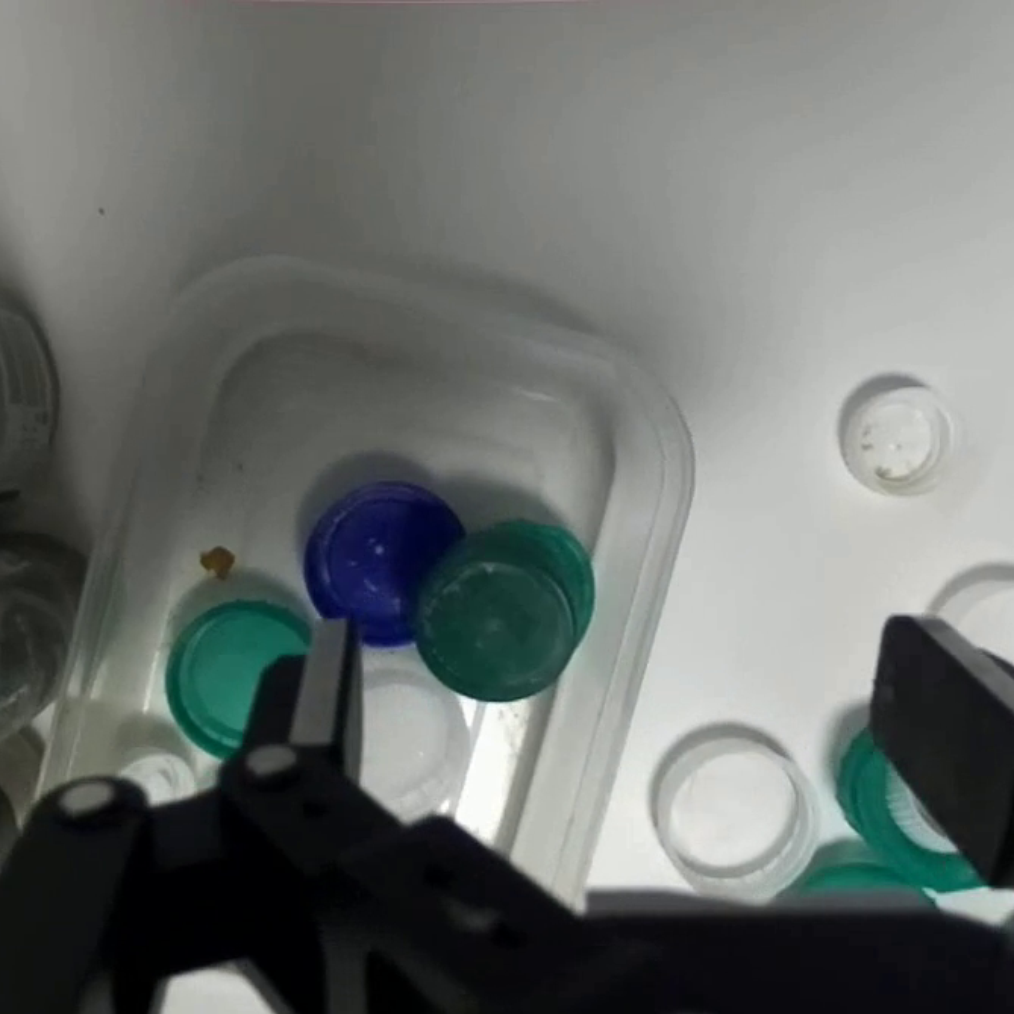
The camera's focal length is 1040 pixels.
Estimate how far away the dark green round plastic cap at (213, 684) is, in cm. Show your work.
Actual size ≈ 3.8 cm
Edge pixels: (182, 729), (271, 603)
Apparent size = √((271 − 182)² + (729 − 603)²) = 154 px
Distance = focal length × actual size ÷ apparent size = 1040 × 3.8 ÷ 154 = 25.7 cm
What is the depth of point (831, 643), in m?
0.270
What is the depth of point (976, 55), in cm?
25.7
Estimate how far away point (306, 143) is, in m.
0.254
